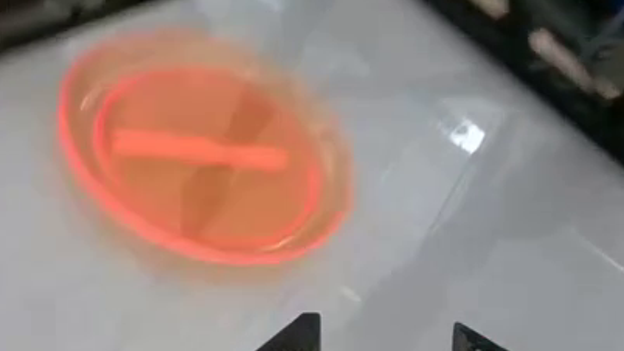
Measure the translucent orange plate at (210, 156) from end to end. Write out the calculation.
True size ~ 16.0 cm
Edge pixels: (73, 67), (331, 230)
Apparent size = sqrt((331 - 73)**2 + (230 - 67)**2) = 305 px
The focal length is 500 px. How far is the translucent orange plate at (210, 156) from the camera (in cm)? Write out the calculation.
Depth = focal length * true size / apparent size = 500 * 16.0 / 305 = 26.2 cm
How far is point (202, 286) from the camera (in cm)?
23.4
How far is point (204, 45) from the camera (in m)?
0.320
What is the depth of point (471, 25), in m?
0.502
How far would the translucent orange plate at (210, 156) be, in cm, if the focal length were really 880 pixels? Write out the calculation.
Depth = focal length * true size / apparent size = 880 * 16.0 / 305 = 46.2 cm
